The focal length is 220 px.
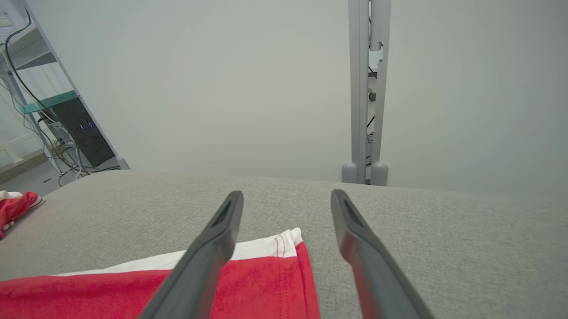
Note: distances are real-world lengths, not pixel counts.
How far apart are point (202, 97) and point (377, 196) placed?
0.54m

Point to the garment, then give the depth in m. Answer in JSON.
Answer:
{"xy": [266, 284], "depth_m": 0.163}

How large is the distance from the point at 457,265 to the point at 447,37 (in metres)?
0.39

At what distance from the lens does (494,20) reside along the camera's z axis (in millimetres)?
327

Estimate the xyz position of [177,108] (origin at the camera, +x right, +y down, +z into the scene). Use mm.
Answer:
(-324, -207, 664)

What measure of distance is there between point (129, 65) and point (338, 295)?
0.81 m

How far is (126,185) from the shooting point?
395mm

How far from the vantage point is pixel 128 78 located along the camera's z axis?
0.67 meters

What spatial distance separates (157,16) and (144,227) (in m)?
0.54

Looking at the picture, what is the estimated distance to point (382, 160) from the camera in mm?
536

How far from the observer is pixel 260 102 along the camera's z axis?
1.818ft

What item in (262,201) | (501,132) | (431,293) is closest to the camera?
(431,293)

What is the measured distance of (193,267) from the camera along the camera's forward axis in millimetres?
65

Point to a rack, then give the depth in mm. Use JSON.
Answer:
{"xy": [66, 120], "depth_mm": 1373}

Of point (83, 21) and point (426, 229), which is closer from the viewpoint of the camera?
point (426, 229)

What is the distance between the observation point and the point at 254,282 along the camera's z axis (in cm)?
16.4

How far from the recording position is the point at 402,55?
0.40m

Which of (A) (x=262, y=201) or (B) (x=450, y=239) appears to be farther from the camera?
(A) (x=262, y=201)

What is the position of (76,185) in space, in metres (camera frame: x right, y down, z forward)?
(-0.437, 0.020, 0.450)
